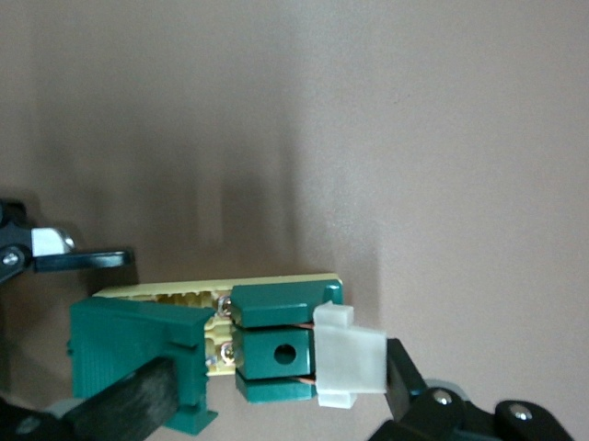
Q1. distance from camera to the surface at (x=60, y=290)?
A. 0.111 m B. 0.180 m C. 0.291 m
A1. B

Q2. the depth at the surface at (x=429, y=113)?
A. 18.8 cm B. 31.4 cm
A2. A

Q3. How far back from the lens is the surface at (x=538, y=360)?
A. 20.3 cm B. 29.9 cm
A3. A

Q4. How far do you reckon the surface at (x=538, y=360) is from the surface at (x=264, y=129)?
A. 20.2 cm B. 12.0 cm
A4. A

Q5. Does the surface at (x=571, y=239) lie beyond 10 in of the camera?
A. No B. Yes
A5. A

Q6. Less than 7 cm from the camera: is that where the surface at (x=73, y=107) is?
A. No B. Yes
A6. A

